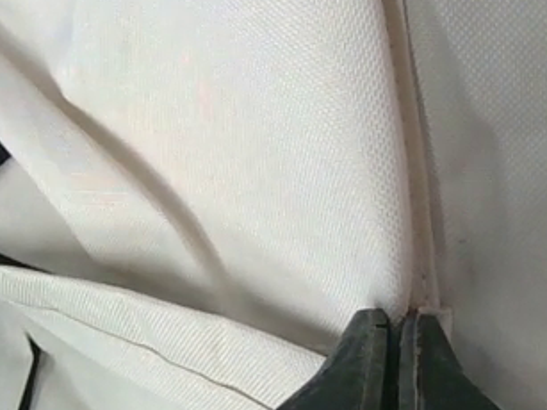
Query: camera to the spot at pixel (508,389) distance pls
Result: 0.16 m
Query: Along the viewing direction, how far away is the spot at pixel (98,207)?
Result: 0.22 m
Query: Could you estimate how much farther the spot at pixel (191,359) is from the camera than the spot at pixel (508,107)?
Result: 0.06 m
